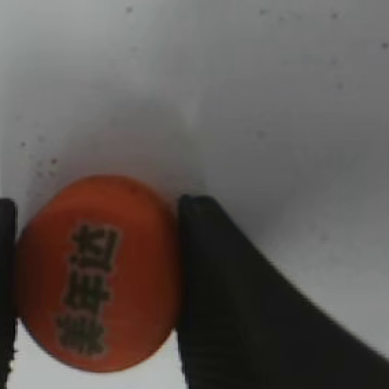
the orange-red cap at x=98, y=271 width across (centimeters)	2.6
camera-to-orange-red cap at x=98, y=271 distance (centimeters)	10.6
